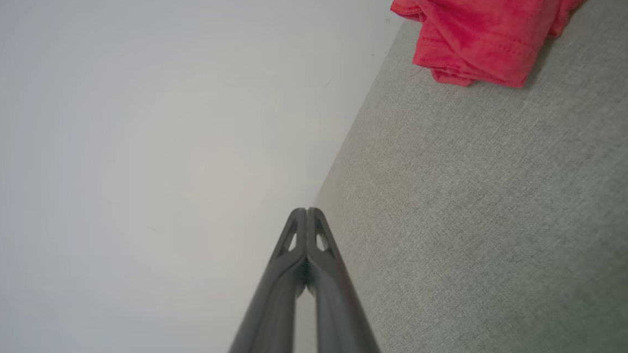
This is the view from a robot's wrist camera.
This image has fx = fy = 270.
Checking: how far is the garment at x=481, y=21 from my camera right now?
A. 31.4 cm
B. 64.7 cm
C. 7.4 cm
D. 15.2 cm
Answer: D
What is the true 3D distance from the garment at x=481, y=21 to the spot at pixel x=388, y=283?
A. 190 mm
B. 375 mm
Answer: A
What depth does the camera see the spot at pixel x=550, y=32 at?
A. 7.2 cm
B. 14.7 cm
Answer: B
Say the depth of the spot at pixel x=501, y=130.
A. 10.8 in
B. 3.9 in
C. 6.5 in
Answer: C
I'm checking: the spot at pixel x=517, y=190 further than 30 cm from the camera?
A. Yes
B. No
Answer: B
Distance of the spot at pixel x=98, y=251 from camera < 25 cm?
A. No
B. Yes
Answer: A
